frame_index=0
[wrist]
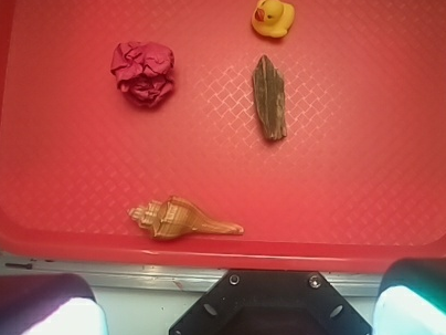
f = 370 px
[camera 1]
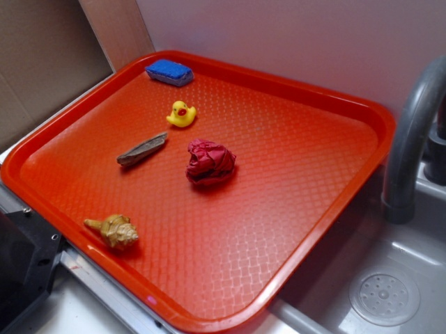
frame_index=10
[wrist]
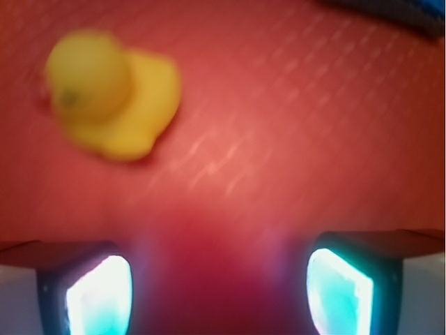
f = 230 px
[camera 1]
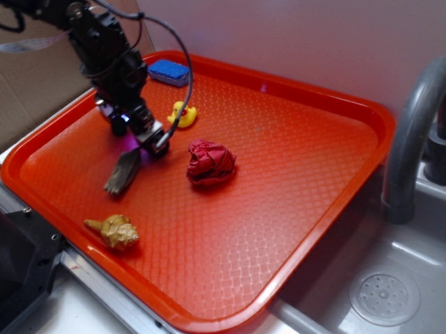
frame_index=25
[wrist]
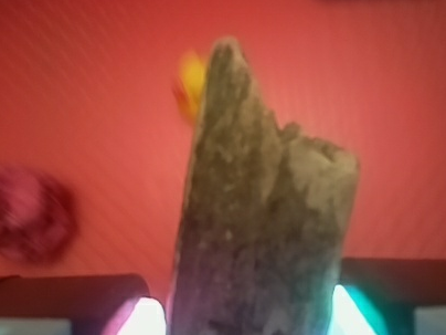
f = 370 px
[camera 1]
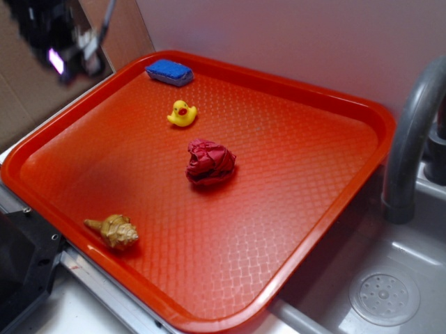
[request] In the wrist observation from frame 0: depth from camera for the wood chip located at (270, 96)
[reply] 28.4 cm
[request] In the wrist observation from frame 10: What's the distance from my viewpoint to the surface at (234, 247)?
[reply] 8.6 cm
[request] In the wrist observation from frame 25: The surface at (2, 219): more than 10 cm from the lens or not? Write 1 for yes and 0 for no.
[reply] 1
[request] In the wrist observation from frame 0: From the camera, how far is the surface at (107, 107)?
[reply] 29.6 cm
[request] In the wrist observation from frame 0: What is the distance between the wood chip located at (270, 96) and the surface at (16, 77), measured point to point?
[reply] 21.1 cm
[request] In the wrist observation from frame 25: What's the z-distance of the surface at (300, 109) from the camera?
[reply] 18.7 cm
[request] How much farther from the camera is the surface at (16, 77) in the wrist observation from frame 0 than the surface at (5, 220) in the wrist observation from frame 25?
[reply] 12.6 cm
